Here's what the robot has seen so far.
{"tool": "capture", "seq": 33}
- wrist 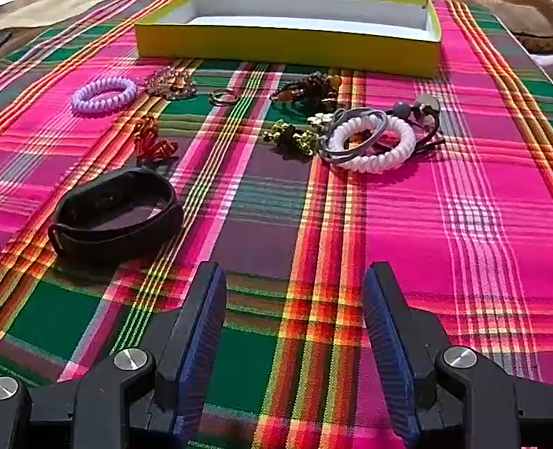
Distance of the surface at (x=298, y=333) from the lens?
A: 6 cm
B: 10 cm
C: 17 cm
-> C
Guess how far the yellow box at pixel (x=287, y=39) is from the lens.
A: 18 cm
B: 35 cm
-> B
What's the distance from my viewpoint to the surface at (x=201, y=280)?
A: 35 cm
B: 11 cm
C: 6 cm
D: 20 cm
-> B
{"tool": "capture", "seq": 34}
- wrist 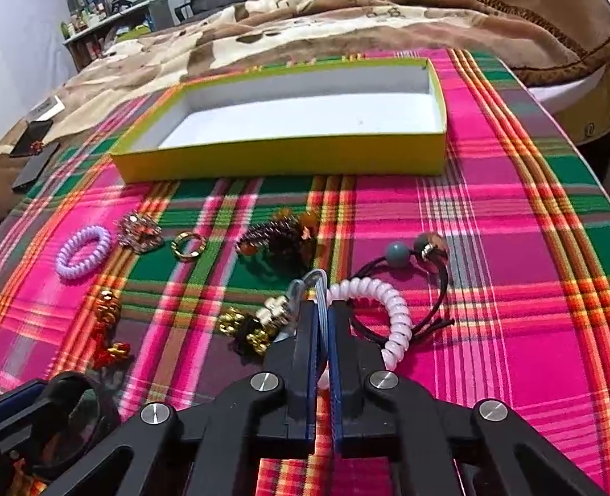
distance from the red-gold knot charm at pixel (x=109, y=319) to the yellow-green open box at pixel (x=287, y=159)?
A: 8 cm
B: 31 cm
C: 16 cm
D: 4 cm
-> C
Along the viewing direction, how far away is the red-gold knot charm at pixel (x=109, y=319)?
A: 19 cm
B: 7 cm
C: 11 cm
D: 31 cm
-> A
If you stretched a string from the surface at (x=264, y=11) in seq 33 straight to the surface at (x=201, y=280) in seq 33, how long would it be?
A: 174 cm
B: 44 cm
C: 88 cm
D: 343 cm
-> B
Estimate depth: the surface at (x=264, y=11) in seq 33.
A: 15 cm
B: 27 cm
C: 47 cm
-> C
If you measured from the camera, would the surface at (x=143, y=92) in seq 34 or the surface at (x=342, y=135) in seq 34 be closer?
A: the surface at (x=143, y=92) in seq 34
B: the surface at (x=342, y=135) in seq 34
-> B
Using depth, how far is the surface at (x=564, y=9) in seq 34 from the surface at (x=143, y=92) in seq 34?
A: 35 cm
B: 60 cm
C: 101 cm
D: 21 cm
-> C
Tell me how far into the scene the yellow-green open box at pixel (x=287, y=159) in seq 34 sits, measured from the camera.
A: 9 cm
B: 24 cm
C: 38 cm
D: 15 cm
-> B
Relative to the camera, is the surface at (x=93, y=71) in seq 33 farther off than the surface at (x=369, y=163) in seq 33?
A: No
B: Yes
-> B
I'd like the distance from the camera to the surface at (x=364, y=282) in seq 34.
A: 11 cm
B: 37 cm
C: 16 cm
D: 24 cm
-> C
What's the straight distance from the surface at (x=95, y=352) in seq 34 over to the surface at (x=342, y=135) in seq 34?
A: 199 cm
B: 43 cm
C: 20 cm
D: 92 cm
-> C
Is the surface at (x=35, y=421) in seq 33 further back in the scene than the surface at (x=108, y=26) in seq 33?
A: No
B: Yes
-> A
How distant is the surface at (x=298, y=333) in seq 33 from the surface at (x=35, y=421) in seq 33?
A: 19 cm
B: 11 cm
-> B
